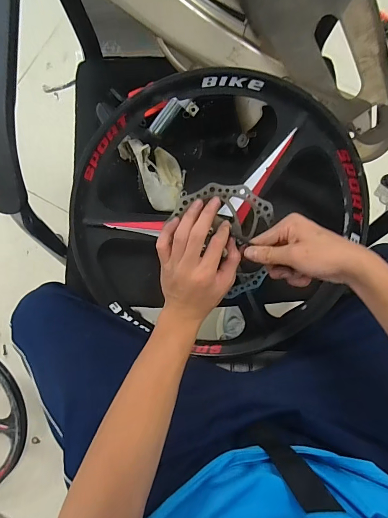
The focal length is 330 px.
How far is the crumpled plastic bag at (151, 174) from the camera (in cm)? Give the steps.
Opposite edges: (126, 136), (173, 210)
True span ≈ 13.1 cm
Span in pixels = sqrt((173 - 126)^2 + (210 - 136)^2) = 88 px
Distance = focal length * true span / span in pixels = 330 * 13.1 / 88 = 49.1 cm
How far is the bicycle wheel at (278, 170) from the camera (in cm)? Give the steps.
Opposite edges: (69, 214), (368, 214)
True span ≈ 41.8 cm
Span in pixels = 368 - 69 = 299 px
Distance = focal length * true span / span in pixels = 330 * 41.8 / 299 = 46.1 cm
